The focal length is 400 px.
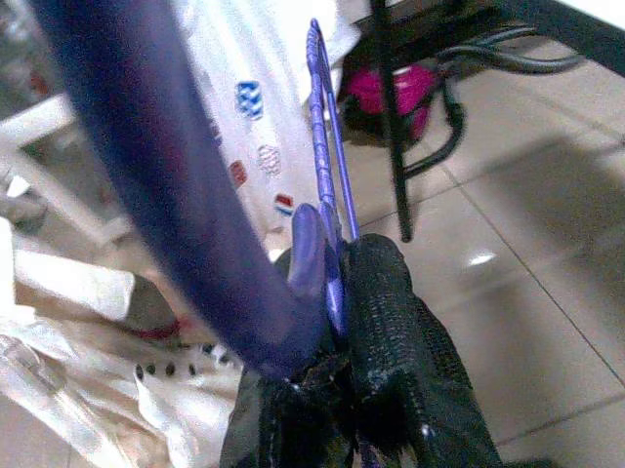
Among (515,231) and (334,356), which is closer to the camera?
(334,356)

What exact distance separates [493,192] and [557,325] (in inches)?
12.86

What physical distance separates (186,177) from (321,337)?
3.3 centimetres

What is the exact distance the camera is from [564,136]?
100.2 cm

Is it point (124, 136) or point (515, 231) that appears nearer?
point (124, 136)

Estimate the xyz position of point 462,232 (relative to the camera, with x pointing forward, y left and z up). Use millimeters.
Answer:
(888, -335, -6)

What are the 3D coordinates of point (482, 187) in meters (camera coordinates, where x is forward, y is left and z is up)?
(0.937, -0.402, 0.100)

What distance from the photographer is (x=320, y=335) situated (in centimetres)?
6.4

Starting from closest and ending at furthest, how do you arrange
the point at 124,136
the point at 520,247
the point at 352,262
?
the point at 124,136 < the point at 352,262 < the point at 520,247

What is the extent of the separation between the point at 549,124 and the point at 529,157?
148mm

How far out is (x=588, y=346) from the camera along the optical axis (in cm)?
70.7

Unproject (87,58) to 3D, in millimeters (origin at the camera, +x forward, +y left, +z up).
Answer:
(42, 24, 18)

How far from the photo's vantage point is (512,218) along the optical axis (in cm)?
87.5

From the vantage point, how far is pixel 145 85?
0.148 ft

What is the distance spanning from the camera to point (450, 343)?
0.07 metres

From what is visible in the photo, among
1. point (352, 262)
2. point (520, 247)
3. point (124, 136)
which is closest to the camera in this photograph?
point (124, 136)

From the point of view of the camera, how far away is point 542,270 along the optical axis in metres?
0.80

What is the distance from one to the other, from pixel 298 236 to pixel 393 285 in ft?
0.07

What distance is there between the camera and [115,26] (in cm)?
4.3

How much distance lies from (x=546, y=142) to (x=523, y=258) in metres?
0.37

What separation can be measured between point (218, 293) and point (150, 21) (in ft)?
0.12

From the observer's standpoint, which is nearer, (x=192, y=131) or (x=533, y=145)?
(x=192, y=131)

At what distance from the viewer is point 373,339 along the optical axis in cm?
6.1
